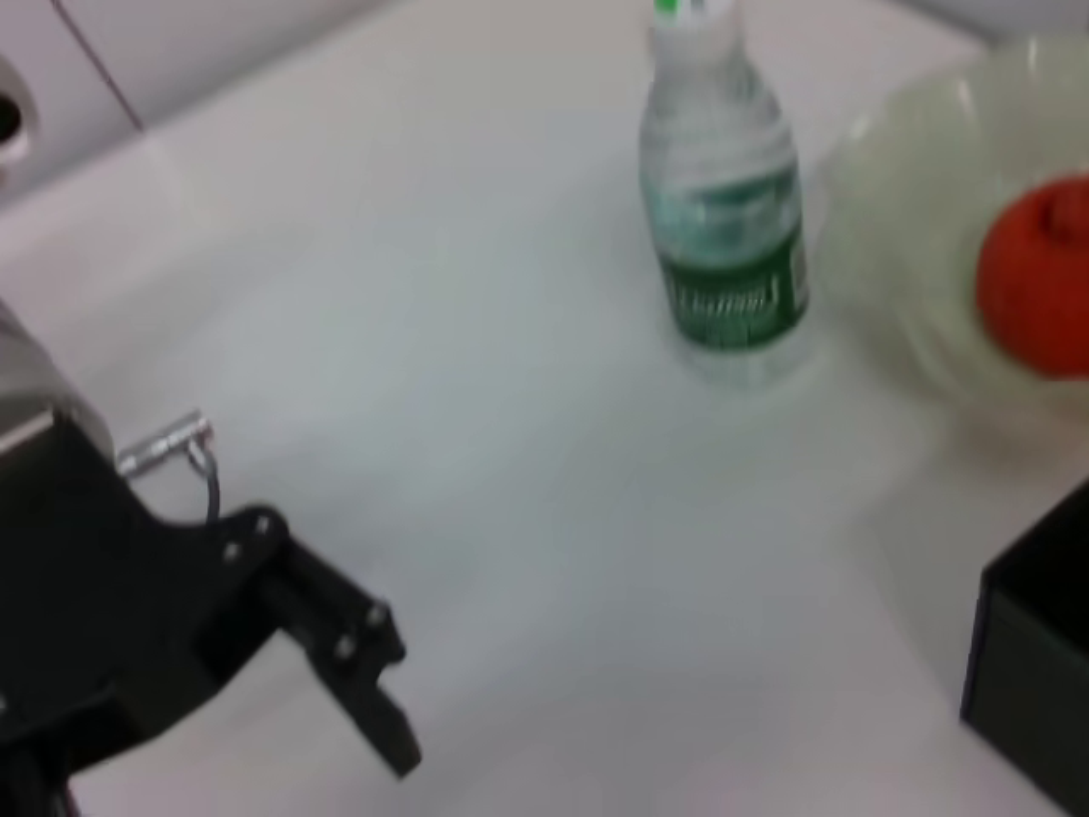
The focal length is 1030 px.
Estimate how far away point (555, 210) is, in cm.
56.8
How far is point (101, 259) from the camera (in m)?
0.642
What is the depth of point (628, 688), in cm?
38.2
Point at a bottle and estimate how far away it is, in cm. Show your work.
Location: (725, 220)
Opposite edges: (643, 201), (800, 182)
Size in the image = sqrt((800 - 643)**2 + (201 - 182)**2) = 158 px
Physical size ~ 5.9 cm
Distance from the camera = focal length * physical size / size in the image = 1030 * 5.9 / 158 = 38.5 cm
